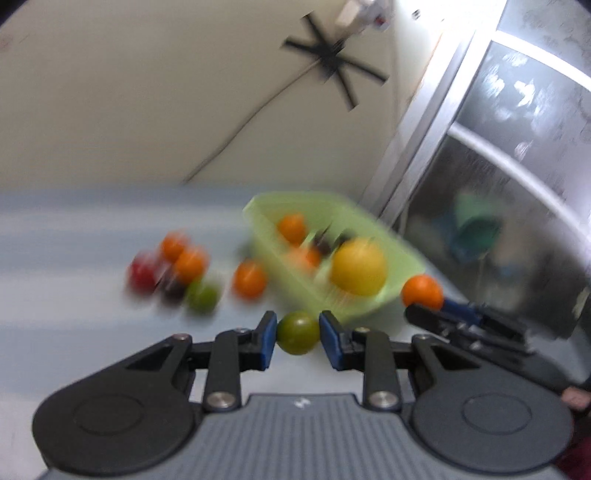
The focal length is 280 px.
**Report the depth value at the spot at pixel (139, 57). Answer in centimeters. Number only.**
25.8

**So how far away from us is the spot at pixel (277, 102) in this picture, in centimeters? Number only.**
41.3

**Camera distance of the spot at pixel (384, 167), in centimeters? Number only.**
62.8

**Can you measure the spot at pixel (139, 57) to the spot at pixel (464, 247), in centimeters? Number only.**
70.4

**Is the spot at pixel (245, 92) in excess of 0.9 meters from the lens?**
no

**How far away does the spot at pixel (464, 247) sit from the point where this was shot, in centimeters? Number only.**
54.4

